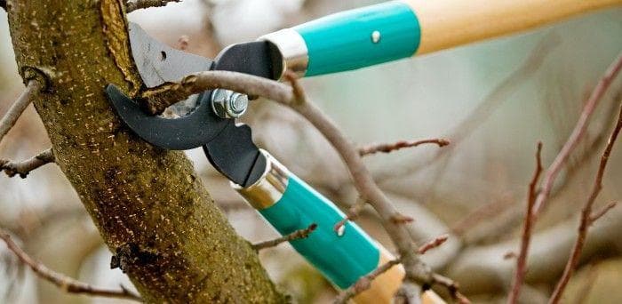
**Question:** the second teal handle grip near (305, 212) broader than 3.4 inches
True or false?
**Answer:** false

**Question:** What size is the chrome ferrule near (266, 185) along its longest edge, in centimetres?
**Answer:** 3.9

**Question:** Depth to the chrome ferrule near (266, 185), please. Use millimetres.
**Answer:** 893

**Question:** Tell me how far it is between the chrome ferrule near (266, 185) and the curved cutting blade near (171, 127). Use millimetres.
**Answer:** 145

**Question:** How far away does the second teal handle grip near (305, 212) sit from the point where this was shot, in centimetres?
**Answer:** 92.4

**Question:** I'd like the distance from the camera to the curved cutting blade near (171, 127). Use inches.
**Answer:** 30.2

